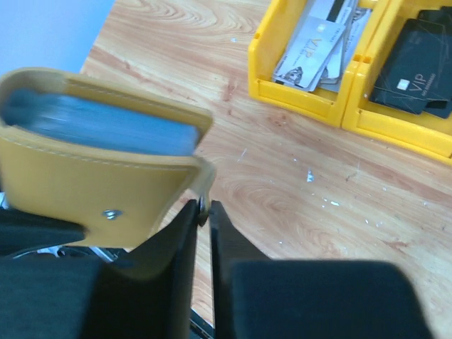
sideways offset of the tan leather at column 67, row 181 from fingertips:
5 cm left
